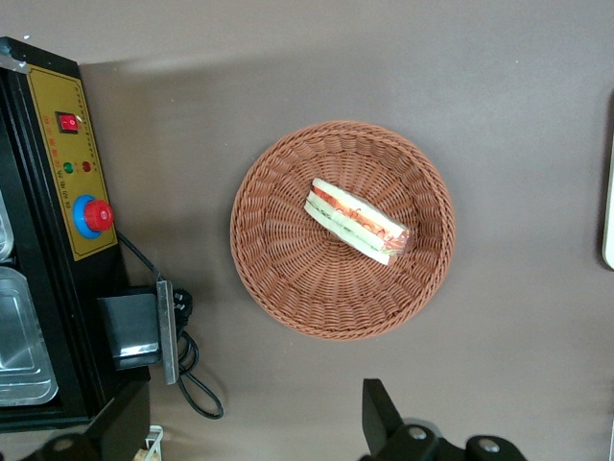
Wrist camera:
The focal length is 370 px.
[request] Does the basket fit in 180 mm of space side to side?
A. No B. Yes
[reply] A
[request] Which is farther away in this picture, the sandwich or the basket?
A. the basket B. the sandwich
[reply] A
